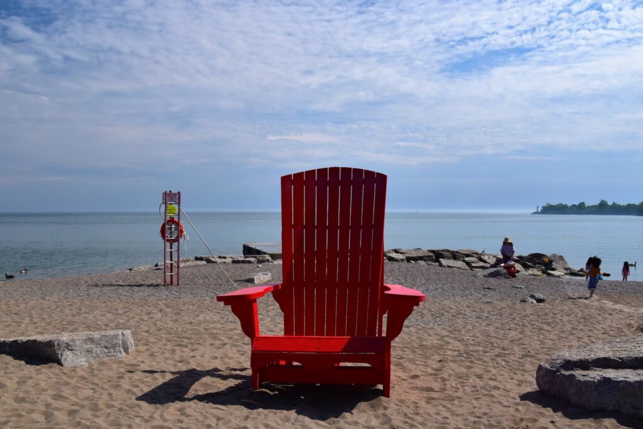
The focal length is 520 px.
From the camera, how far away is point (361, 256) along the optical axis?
3883mm

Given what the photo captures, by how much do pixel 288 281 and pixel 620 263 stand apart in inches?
932

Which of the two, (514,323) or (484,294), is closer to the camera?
(514,323)

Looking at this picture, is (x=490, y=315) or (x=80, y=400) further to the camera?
(x=490, y=315)

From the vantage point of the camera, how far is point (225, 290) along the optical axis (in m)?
9.23

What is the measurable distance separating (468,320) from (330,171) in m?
3.47

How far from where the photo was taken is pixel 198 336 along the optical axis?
512 centimetres

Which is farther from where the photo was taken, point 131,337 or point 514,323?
point 514,323

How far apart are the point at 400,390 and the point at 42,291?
318 inches

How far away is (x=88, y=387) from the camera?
3391 millimetres

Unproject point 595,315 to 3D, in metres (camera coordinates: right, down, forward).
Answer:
(3.64, 1.34, 6.86)

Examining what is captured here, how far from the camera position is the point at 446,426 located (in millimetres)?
2881

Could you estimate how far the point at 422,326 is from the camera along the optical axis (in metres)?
5.97

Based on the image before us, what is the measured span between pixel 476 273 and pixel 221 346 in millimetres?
8962

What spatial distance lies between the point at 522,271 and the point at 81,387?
13584 millimetres

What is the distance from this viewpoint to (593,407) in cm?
298

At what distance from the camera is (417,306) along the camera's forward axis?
24.3 ft

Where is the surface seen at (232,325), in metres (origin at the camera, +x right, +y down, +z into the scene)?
(-0.99, 1.24, 5.76)

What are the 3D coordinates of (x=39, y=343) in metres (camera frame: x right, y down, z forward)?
(-2.09, 0.96, 3.84)

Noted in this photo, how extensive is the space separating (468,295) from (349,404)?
611 centimetres

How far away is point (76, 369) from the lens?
12.3 feet

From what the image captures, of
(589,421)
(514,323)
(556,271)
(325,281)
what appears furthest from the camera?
(556,271)

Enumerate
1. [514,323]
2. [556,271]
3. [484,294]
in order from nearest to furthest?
[514,323] → [484,294] → [556,271]
